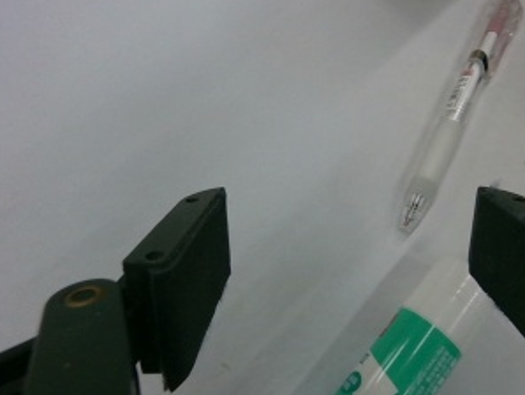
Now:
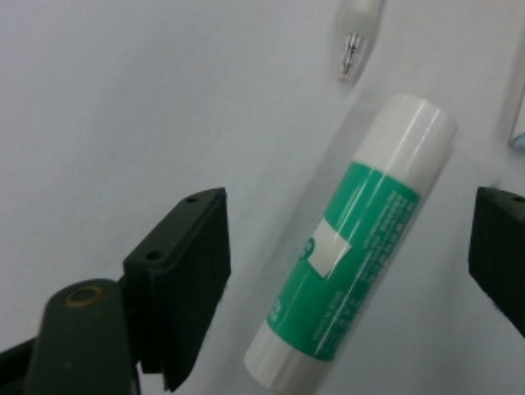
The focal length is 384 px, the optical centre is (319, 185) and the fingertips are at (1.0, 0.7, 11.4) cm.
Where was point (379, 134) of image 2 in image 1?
[431, 288]
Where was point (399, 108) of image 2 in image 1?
[451, 269]
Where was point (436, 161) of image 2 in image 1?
[479, 322]
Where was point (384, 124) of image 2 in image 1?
[439, 281]
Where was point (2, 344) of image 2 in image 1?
out of view
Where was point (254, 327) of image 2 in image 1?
out of view
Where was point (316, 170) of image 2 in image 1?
[364, 303]
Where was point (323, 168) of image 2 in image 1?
[371, 303]
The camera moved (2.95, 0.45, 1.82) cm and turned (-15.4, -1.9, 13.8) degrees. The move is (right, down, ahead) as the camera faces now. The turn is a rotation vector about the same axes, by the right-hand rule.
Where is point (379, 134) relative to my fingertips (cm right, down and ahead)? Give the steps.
Match in image 1: (431, 288)
Lens distortion: small
Corrected for the turn = (431, 288) rotated by (15.4, 1.9, -13.8) degrees = (451, 153)
Disparity in x = 451 - 379 = 72 px
Pixels from centre = 451 - 319 = 132 px
Depth = (focal length * move right - pixels from centre * move ahead) / disparity = (384 * 2.95 - 132 * 1.82) / 72 = (1132.8 - 240.24) / 72 = 892.56 / 72 = 12.4 cm
Right of the camera = (x - centre x) * depth / focal length = (379 - 319) * 12.4 / 384 = 1.9 cm
Down from the camera = (y - centre y) * depth / focal length = (134 - 185) * 12.4 / 384 = -1.6 cm
From the fingertips = (right, down, depth) - fingertips = (1.9, -1.6, 12.4) - (1.0, 0.7, 11.4) = (0.9, -2.3, 1.0) cm
Is that point where the fingertips would close? no
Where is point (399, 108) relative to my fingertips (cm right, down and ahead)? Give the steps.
Match in image 1: (451, 269)
Lens distortion: small
Corrected for the turn = (451, 269) rotated by (15.4, 1.9, -13.8) degrees = (468, 130)
Disparity in x = 468 - 399 = 69 px
Pixels from centre = 468 - 319 = 149 px
Depth = (focal length * move right - pixels from centre * move ahead) / disparity = (384 * 2.95 - 149 * 1.82) / 69 = (1132.8 - 271.18) / 69 = 861.62 / 69 = 12.5 cm
Right of the camera = (x - centre x) * depth / focal length = (399 - 319) * 12.5 / 384 = 2.6 cm
Down from the camera = (y - centre y) * depth / focal length = (108 - 185) * 12.5 / 384 = -2.5 cm
From the fingertips = (right, down, depth) - fingertips = (2.6, -2.5, 12.5) - (1.0, 0.7, 11.4) = (1.6, -3.2, 1.1) cm
Is that point where the fingertips would close? no
